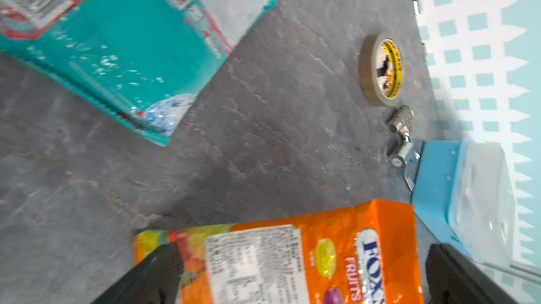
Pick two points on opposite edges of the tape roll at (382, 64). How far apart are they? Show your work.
Real span ≈ 9.3 cm
Edge pixels: (381, 33), (381, 105)
Span in the image = 105 − 33 = 72 px
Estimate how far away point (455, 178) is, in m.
0.45
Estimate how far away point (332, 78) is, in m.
0.31
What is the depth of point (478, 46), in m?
0.50
